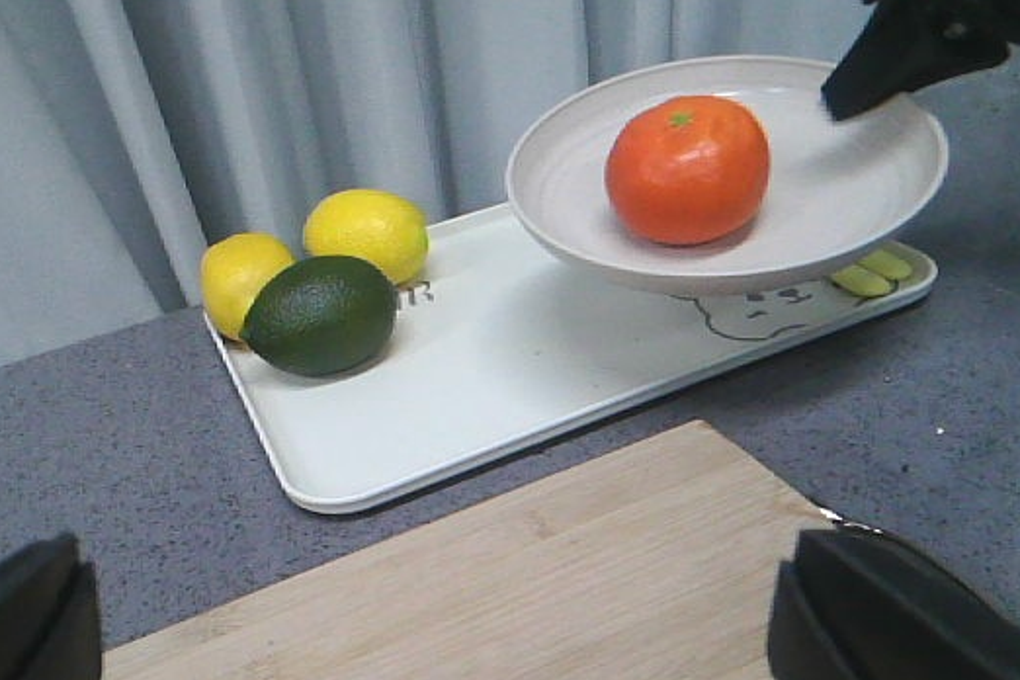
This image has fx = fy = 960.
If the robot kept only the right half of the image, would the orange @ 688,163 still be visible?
Yes
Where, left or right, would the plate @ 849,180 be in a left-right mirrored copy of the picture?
Left
